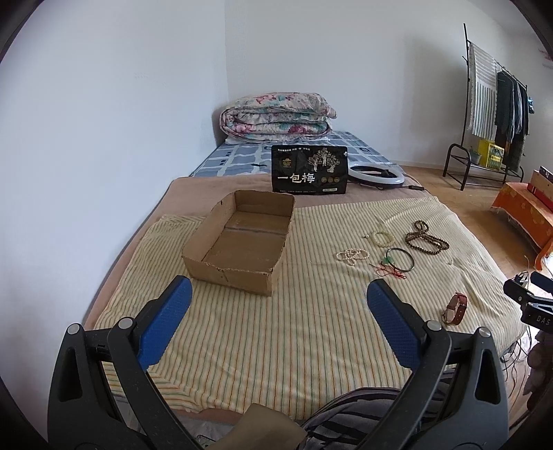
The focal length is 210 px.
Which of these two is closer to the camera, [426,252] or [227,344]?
[227,344]

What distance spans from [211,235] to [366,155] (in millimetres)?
979

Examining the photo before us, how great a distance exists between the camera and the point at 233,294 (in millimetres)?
349

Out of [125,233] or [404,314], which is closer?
[404,314]

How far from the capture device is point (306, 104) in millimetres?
1172

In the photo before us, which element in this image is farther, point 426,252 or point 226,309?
point 426,252

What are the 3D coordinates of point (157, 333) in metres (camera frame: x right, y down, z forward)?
(-0.051, 0.048, 0.070)

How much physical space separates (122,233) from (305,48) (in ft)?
5.878

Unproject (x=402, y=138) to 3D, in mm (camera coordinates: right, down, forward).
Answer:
(1239, -787, 1731)

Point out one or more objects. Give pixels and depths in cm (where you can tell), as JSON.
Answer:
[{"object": "empty cardboard box", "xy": [238, 238], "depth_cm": 47.0}, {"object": "green bangle", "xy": [399, 259]}, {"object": "ring light", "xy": [374, 174]}, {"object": "black snack bag", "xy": [309, 168], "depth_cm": 62.6}, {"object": "red-strap watch", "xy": [454, 308]}, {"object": "white pearl bracelet", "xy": [352, 256]}]

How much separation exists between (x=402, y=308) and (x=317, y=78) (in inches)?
73.58

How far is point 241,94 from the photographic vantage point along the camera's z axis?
1554mm

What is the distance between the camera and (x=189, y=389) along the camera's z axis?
7.81 inches

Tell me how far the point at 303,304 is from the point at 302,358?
9.8cm

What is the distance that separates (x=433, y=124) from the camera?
1.600 m

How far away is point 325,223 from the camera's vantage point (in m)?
0.515

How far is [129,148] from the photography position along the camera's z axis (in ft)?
1.552

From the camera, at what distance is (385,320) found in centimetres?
8.4
